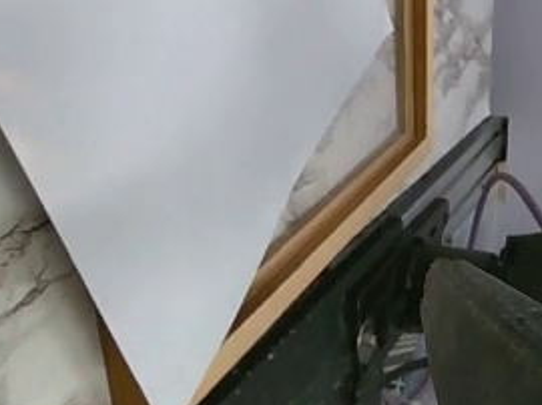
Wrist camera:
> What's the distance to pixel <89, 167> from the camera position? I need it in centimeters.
24.9 centimeters, roughly.
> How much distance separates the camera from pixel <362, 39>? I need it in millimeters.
About 465 millimeters.
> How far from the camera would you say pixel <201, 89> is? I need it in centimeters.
Maybe 30.9 centimeters.
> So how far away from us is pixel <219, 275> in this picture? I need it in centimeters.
Around 33.0 centimeters.
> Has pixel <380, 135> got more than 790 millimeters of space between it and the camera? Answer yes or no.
no
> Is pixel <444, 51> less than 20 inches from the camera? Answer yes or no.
no
